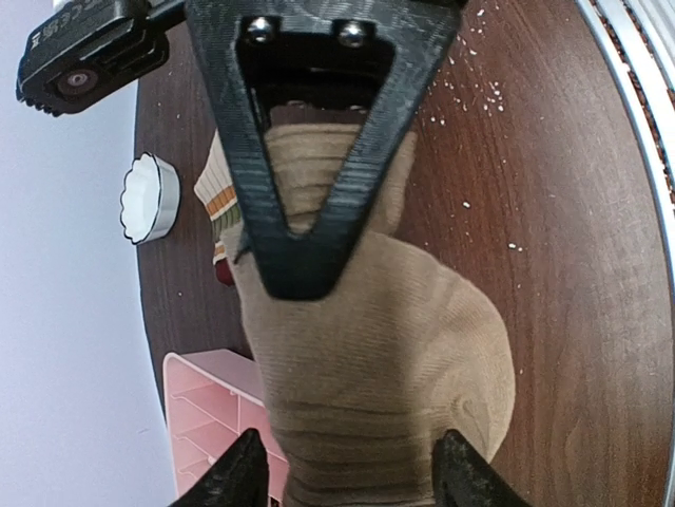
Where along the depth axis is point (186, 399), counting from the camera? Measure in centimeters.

38.8 cm.

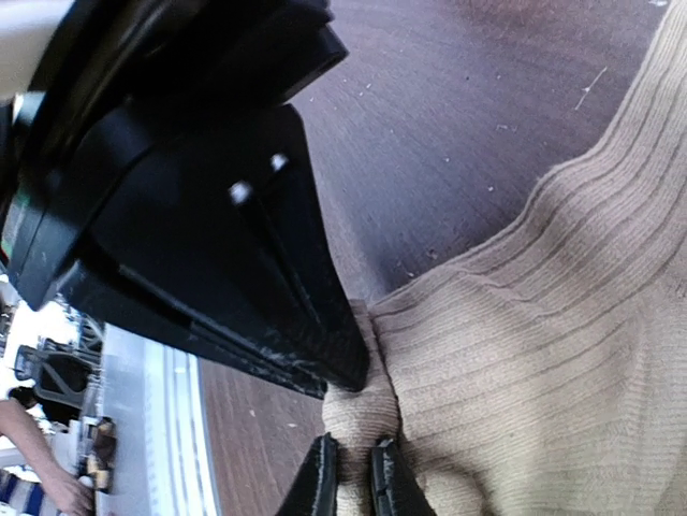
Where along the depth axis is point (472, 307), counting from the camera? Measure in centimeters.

8.8 cm.

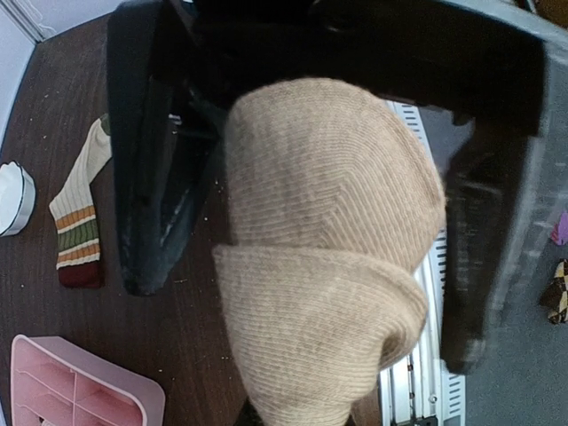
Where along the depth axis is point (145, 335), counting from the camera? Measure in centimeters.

35.7 cm.

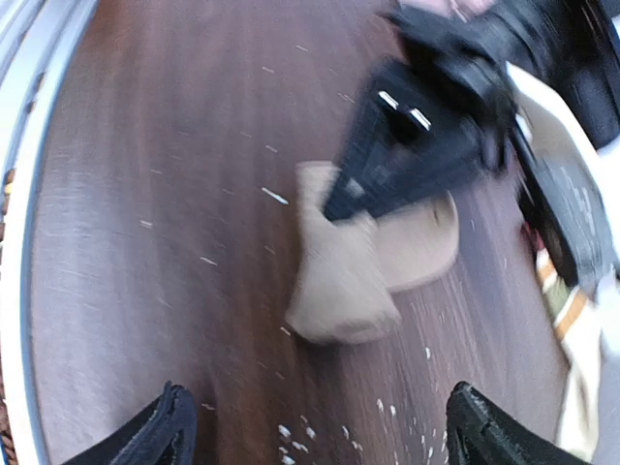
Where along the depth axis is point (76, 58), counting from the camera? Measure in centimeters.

14.8 cm.

